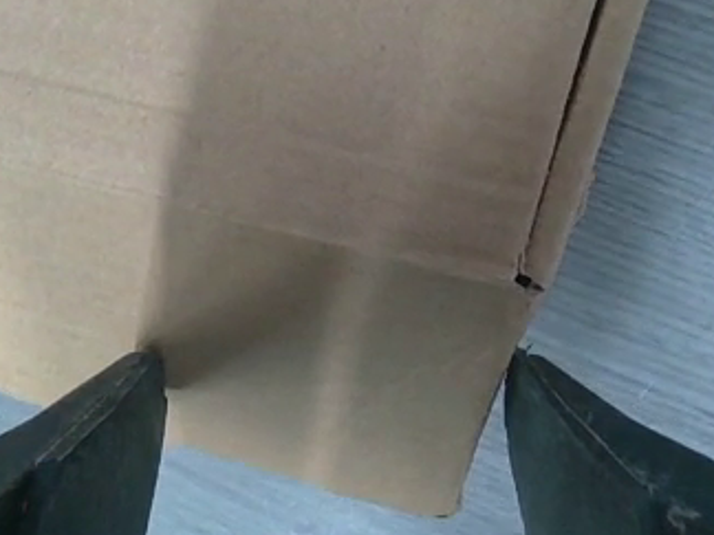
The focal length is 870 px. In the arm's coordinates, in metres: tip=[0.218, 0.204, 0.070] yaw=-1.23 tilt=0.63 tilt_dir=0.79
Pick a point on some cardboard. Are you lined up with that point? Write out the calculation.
Cardboard: at (78, 42)
Spot straight below the gripper: (326, 364)
Gap right in the image ≈ -0.035 m
Gap up in the image ≈ 0.055 m
Image right, in the arm's axes = (cos(yaw), sin(yaw)) = (cos(-1.23), sin(-1.23)) = (0.334, -0.942)
Image up, in the arm's axes = (-sin(yaw), cos(yaw)) = (0.942, 0.334)
Move = gap right * image right + gap up * image up = -0.035 * (0.334, -0.942) + 0.055 * (0.942, 0.334) = (0.040, 0.051) m
New position = tip + move = (0.218, 0.204) + (0.040, 0.051) = (0.258, 0.255) m
Length of the move = sqrt(0.040^2 + 0.051^2) = 0.065 m
Lined up (within 0.02 m)? 0.065 >= 0.02, so no
